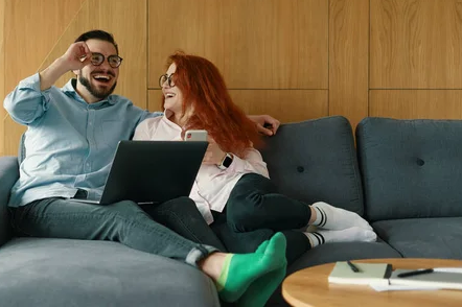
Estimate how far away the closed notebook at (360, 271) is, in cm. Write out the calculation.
Edges: (330, 272), (391, 274)
Real span parallel to the image plane ≈ 15.8 cm
Span in pixels = √((391 - 330)² + (274 - 272)²) = 61 px
Focal length ≈ 750 px
Distance = focal length × real span / span in pixels = 750 × 15.8 / 61 = 194.3 cm
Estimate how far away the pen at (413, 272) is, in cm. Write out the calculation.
Edges: (397, 276), (433, 269)
Real span parallel to the image plane ≈ 9.8 cm
Span in pixels = √((433 - 397)² + (276 - 269)²) = 37 px
Distance = focal length × real span / span in pixels = 750 × 9.8 / 37 = 198.6 cm
